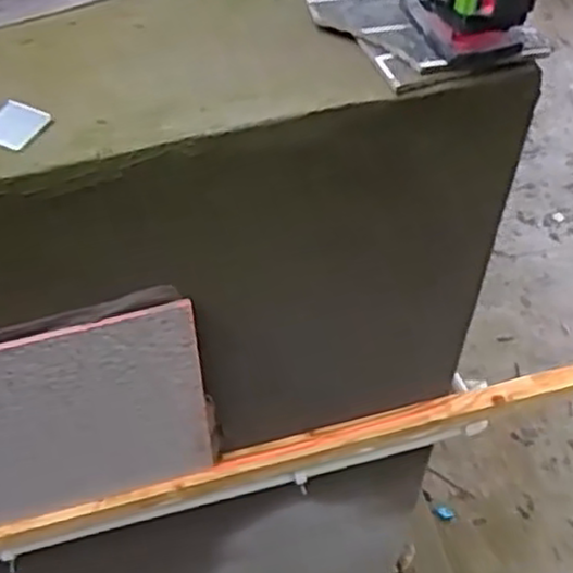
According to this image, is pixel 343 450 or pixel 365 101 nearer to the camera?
pixel 365 101

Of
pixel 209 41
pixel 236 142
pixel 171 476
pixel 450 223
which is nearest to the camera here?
pixel 236 142

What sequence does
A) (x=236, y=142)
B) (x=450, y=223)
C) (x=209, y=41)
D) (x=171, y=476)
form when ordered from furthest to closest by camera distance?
(x=171, y=476) → (x=450, y=223) → (x=209, y=41) → (x=236, y=142)

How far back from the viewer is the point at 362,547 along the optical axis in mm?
1302

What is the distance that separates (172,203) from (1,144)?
0.471ft

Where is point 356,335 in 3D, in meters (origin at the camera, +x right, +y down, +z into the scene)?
(0.075, 0.053, 0.869)

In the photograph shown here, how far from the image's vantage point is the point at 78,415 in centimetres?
79.7

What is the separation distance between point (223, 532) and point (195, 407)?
271 mm

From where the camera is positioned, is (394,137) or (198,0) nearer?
(394,137)

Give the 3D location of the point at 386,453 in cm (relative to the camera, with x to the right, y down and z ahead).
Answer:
(13.0, 21.8, 103.9)

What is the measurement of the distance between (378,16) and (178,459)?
510 millimetres

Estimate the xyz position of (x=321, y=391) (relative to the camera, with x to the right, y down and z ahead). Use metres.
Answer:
(0.040, 0.122, 0.923)

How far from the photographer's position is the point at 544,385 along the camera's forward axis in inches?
40.86

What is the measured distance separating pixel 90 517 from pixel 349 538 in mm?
502

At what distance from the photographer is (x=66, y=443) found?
81.9 centimetres

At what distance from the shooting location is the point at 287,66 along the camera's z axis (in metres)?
0.67

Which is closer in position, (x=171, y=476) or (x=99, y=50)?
(x=99, y=50)

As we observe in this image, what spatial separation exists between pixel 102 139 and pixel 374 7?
265mm

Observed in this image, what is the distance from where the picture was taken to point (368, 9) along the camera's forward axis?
707 mm

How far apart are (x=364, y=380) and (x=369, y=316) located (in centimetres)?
10.3

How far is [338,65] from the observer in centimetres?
68.0

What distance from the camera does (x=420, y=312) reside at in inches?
33.94

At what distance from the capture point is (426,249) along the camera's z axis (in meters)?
0.80
